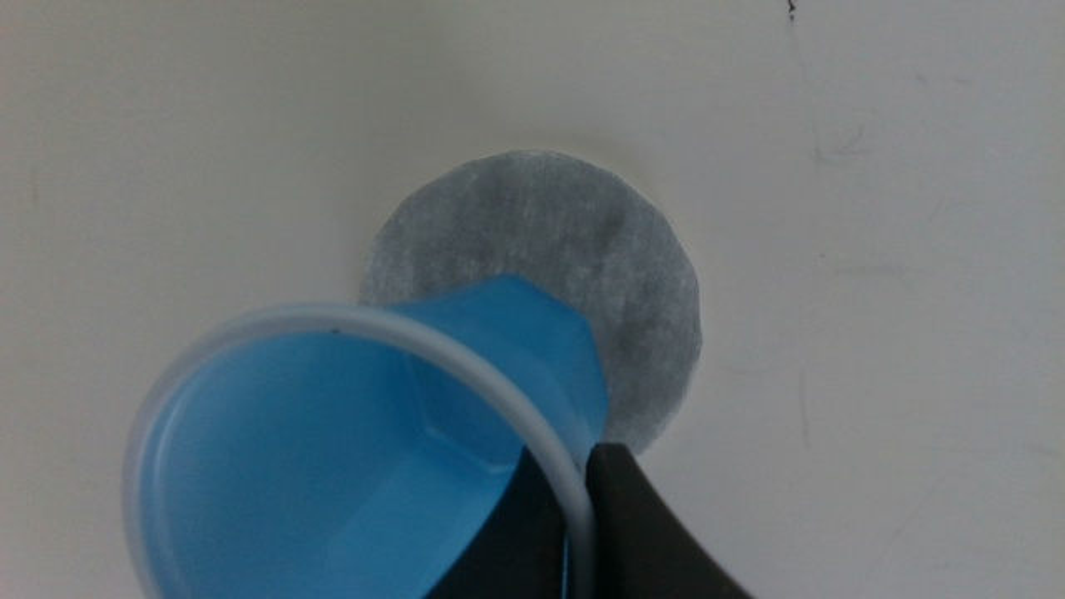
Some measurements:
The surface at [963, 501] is 0.0 cm above the table.
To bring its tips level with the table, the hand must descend 7.8 cm.
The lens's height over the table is 19.2 cm.
